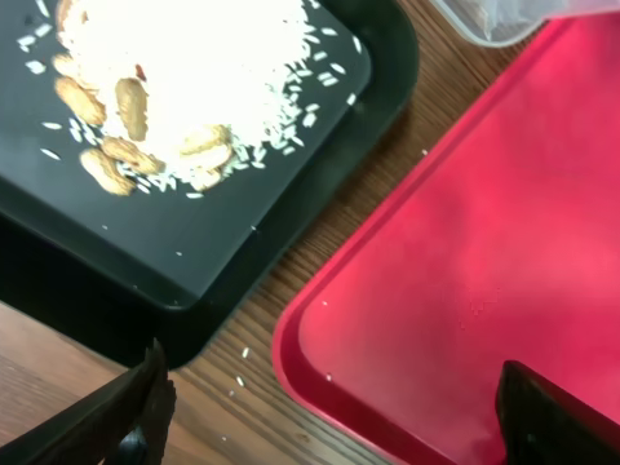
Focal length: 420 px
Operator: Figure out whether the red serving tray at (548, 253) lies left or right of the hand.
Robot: right
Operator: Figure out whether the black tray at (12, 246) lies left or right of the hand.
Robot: left
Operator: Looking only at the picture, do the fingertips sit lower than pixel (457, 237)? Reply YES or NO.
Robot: YES
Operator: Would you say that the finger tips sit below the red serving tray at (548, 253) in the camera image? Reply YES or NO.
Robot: YES
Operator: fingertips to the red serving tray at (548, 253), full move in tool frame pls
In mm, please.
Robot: right by 121; down by 42; forward by 137
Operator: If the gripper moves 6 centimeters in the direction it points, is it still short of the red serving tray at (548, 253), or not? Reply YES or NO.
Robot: YES
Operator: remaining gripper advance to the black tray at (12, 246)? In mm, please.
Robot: 96
